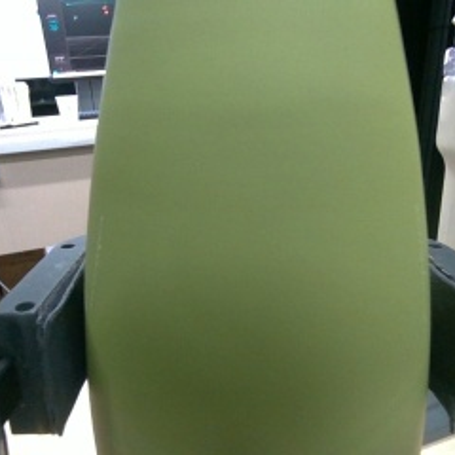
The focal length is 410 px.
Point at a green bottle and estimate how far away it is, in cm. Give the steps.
Position in the image: (258, 292)
Edges: (90, 227), (423, 227)
Size in the image = 423 - 90 = 333 px
Real size ~ 5.6 cm
Depth = focal length * real size / size in the image = 410 * 5.6 / 333 = 6.9 cm
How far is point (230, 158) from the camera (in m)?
0.07
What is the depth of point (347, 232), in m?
0.07
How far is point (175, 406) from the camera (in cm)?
6.9
